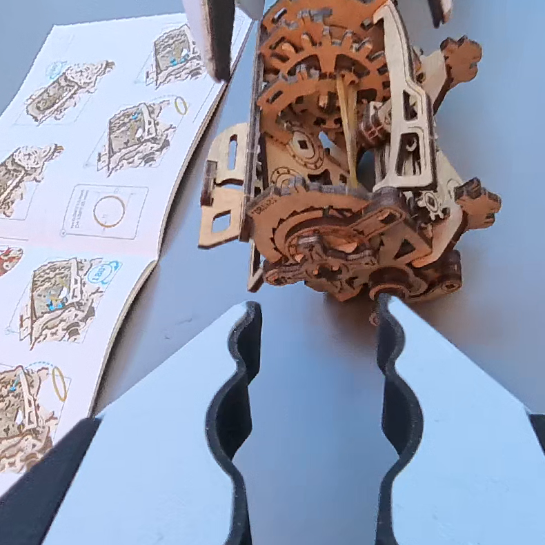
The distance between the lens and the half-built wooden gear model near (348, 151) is 0.17m.
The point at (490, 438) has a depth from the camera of 0.08m.
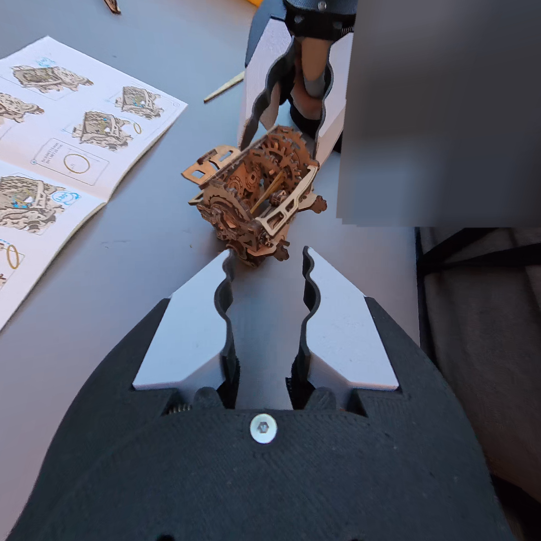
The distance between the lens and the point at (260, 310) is 0.18m.
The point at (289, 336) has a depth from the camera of 0.18m.
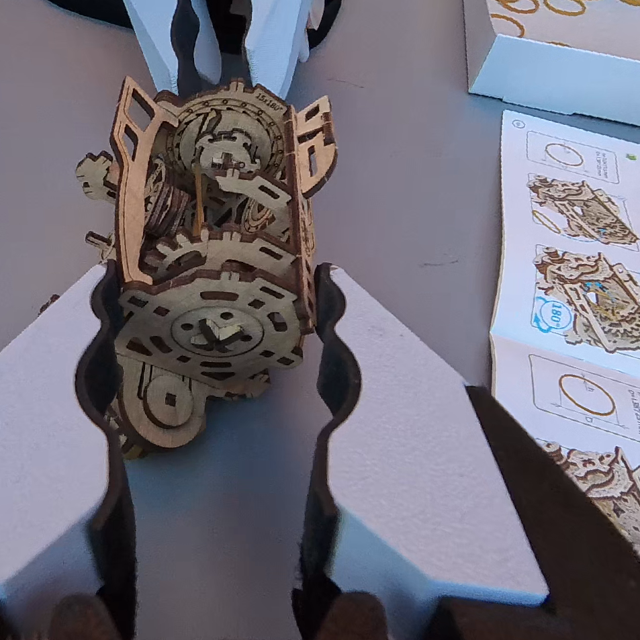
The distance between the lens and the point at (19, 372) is 0.09m.
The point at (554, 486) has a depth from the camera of 0.08m.
